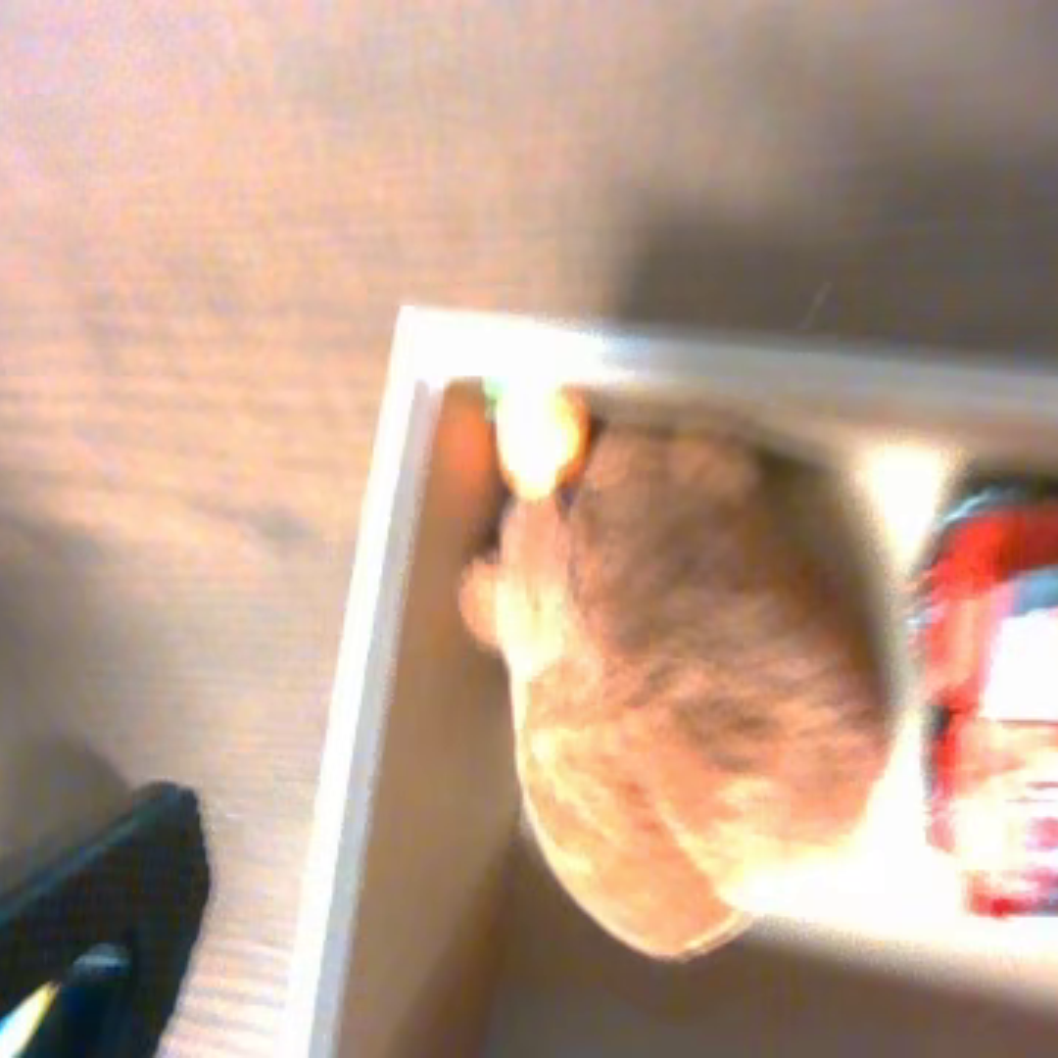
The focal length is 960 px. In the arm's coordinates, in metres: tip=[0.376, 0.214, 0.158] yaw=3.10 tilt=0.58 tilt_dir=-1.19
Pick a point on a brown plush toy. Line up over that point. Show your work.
Brown plush toy: at (697, 700)
Where the gripper would land: (757, 756)
Gap right in the picture ~ -0.010 m
Gap up in the picture ~ 0.010 m
Picture right, in the arm's axes = (cos(yaw), sin(yaw)) = (cos(3.10), sin(3.10)) = (-0.999, 0.042)
Picture up, in the arm's axes = (-sin(yaw), cos(yaw)) = (-0.042, -0.999)
Move = gap right * picture right + gap up * picture up = -0.010 * (-0.999, 0.042) + 0.010 * (-0.042, -0.999) = (0.010, -0.010) m
Goal = tip + move = (0.376, 0.214) + (0.010, -0.010) = (0.386, 0.204) m
Length of the move = sqrt(0.010**2 + (-0.010)**2) = 0.014 m
Lined up before moving (within 0.02 m)? 0.014 < 0.02, so yes
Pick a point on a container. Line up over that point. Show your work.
Container: at (456, 965)
Where the gripper would land: (757, 756)
Gap right in the picture ~ -0.082 m
Gap up in the picture ~ -0.063 m
Picture right, in the arm's axes = (cos(yaw), sin(yaw)) = (cos(3.10), sin(3.10)) = (-0.999, 0.042)
Picture up, in the arm's axes = (-sin(yaw), cos(yaw)) = (-0.042, -0.999)
Move = gap right * picture right + gap up * picture up = -0.082 * (-0.999, 0.042) + (-0.063) * (-0.042, -0.999) = (0.085, 0.059) m
Goal = tip + move = (0.376, 0.214) + (0.085, 0.059) = (0.461, 0.273) m
Length of the move = sqrt(0.085**2 + 0.059**2) = 0.103 m
Lined up before moving (within 0.02 m)? 0.103 >= 0.02, so no
